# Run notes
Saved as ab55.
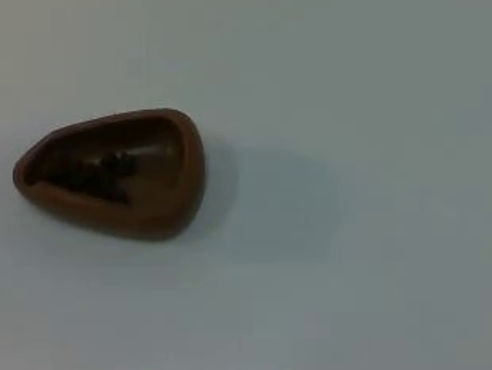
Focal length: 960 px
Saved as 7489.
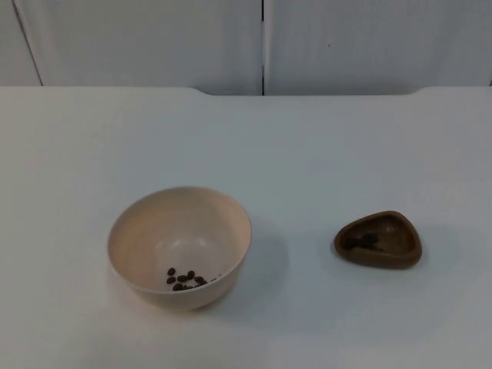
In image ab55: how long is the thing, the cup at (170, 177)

9.7cm

